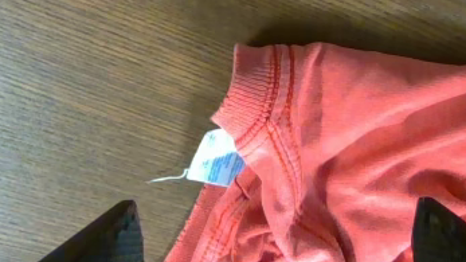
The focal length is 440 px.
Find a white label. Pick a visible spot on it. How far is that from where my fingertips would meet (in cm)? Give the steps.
Where the fingertips would meet: at (276, 222), depth ≈ 9.5 cm
White label: at (215, 168), depth ≈ 20.0 cm
Ahead = object depth - fingertip depth = 20.0 - 9.5 = 10.5 cm
Right of the fingertips ≈ -2.9 cm
Down from the fingertips ≈ 1.2 cm
Total distance = √(ahead² + right² + down²) = √(10.5² + (-2.9)² + 1.2²) = 11.0 cm
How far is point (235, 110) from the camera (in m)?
0.168
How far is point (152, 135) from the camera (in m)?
0.196
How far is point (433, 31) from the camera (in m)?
0.195
